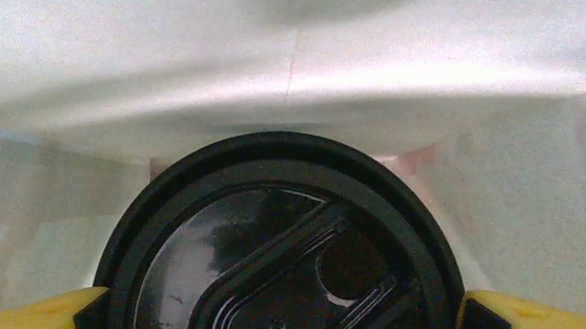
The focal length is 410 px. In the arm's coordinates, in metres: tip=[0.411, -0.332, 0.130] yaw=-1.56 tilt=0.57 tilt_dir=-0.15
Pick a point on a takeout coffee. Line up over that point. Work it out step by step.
Takeout coffee: pixel (281, 276)
Spot straight below the gripper: (281, 297)
Gap right in the image ≈ 0.000 m
Gap up in the image ≈ 0.005 m
Image right, in the arm's axes = (cos(yaw), sin(yaw)) = (cos(-1.56), sin(-1.56)) = (0.011, -1.000)
Image up, in the arm's axes = (-sin(yaw), cos(yaw)) = (1.000, 0.011)
Move = gap right · image right + gap up · image up = 0.000 · (0.011, -1.000) + 0.005 · (1.000, 0.011) = (0.005, 0.000) m
Goal = tip + move = (0.411, -0.332) + (0.005, 0.000) = (0.416, -0.332) m
Length of the move = √(0.005² + 0.000²) = 0.005 m
Lined up before moving (within 0.02 m)? 0.005 < 0.02, so yes
